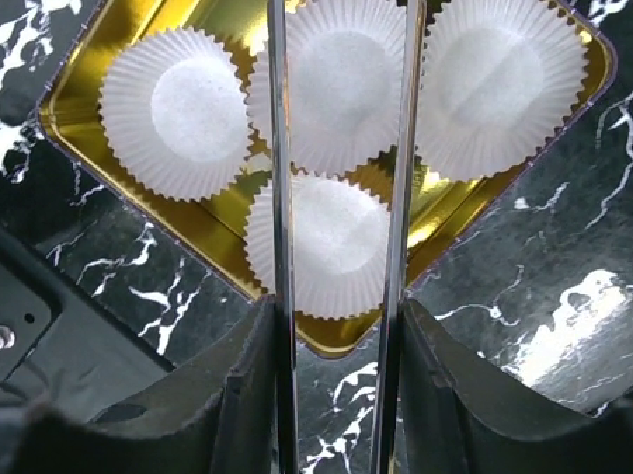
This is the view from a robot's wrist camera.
1. quick check: the point at (310, 211) or the point at (89, 349) closer to cam?
point at (310, 211)
2. Estimate the true distance between the point at (249, 295) and the point at (117, 380). Give it in mm.
114
3. Which is nearest the camera out of the point at (117, 380) and the point at (228, 434)?
point at (228, 434)
4. What's the z-distance of the point at (249, 295) from the camera? Give it in mm.
268
